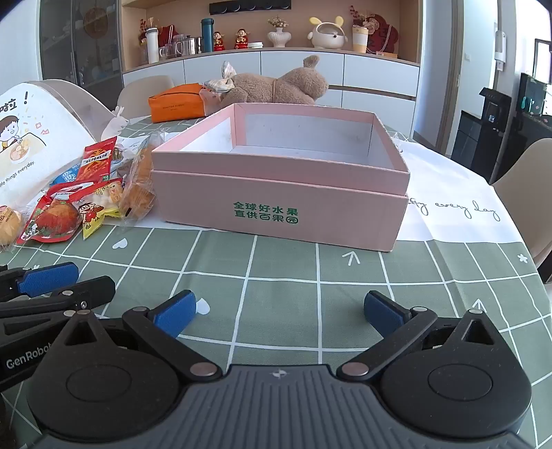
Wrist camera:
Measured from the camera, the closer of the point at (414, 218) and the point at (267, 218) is the point at (267, 218).
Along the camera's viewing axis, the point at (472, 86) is 189.8 cm out.
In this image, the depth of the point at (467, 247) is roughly 19.0 cm.
